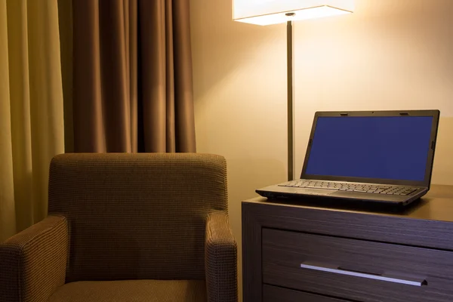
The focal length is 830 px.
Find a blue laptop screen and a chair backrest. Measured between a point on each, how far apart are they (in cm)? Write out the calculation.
Blue laptop screen: pixel (371, 146), depth ~ 233.1 cm
Chair backrest: pixel (136, 212), depth ~ 244.4 cm
Offset across the image ~ 70.5 cm
Depth offset = 244.4 - 233.1 = 11.3 cm
Total distance = sqrt(offset across the image**2 + depth offset**2) = sqrt(70.5**2 + 11.3**2) = 71.4 cm
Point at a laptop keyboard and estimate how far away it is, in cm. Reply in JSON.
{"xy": [351, 187], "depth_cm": 220.1}
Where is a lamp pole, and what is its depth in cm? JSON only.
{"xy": [289, 96], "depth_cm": 274.0}
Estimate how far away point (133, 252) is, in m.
2.42
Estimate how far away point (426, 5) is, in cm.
252.6
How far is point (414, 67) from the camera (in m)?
2.56
